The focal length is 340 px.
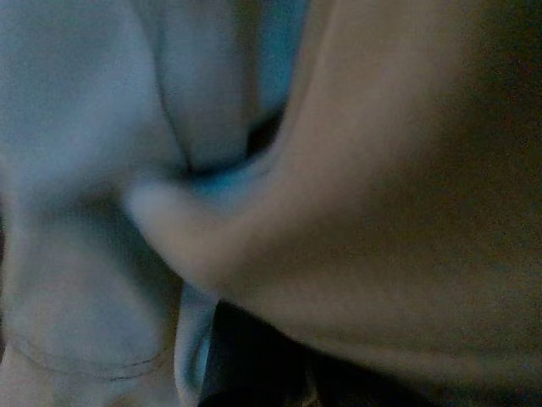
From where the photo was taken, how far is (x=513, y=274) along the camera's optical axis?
0.183 feet

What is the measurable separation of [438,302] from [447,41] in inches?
2.39

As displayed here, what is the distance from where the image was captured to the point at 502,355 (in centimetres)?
7.2

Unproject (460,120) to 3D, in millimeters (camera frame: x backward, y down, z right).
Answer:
(-64, -15, 36)

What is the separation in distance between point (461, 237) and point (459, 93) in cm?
3.5

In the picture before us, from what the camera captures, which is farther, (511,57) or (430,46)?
(430,46)

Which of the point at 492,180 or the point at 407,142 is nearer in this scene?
the point at 492,180

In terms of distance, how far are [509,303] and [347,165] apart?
1.85 inches

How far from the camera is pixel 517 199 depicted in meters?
0.048

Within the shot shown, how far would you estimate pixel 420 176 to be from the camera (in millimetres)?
87

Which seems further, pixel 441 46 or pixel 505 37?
pixel 441 46

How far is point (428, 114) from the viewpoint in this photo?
83 mm

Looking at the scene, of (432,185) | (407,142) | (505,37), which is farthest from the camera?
(407,142)

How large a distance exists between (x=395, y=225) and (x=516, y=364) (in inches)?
1.48

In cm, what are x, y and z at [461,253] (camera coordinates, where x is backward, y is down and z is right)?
(-6.7, 1.1, 3.8)

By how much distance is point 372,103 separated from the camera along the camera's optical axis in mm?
89

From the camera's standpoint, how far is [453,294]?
8.0 cm

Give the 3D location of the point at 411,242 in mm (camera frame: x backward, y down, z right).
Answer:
(-88, 11, 37)

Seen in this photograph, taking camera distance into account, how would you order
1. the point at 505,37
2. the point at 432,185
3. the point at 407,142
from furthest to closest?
the point at 407,142, the point at 432,185, the point at 505,37

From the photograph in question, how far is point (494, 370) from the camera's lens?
0.084 m

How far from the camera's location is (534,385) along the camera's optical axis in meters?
0.063
